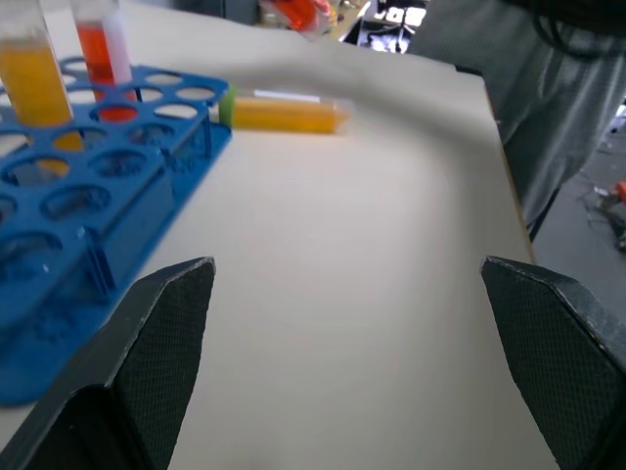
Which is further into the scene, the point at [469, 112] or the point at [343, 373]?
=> the point at [469, 112]
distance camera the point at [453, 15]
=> 58.6 centimeters
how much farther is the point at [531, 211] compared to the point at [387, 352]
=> 60.8 centimeters
